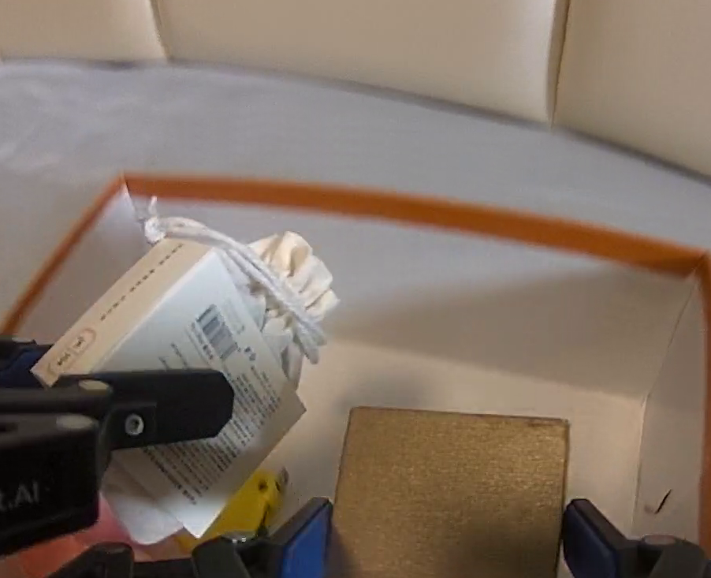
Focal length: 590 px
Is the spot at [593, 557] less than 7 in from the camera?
Yes.
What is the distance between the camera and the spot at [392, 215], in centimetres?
23 cm.
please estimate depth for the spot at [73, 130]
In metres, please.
0.57 m.
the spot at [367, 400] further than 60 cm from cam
No.
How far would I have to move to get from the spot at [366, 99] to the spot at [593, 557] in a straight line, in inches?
19 in.
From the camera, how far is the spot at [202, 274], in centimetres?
15 cm.
